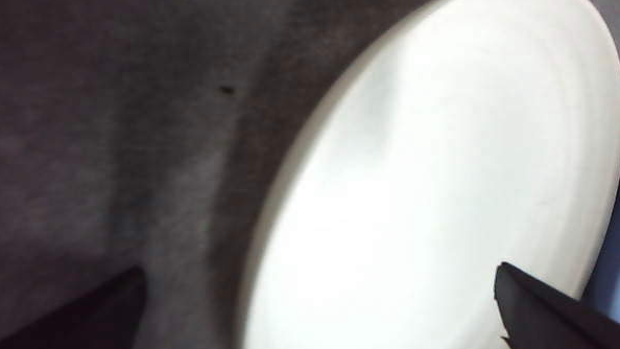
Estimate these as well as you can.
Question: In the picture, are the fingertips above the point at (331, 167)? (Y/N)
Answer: N

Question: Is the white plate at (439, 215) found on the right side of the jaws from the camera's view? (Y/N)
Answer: Y

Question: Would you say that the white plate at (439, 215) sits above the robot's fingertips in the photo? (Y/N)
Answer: Y

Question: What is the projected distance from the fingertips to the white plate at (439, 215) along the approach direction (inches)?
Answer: 2.8 in

